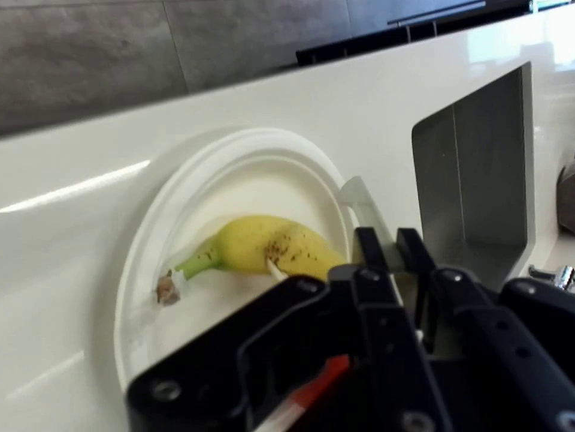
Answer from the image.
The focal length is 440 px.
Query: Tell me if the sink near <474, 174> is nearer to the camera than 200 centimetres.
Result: Yes
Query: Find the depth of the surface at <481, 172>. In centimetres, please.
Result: ~101.5 centimetres
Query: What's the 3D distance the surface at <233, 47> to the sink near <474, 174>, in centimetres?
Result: ~83.2 centimetres
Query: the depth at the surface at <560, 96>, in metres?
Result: ~1.103 metres
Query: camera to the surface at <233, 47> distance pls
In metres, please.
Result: ~1.391 metres
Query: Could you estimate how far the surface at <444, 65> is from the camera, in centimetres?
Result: ~54.3 centimetres
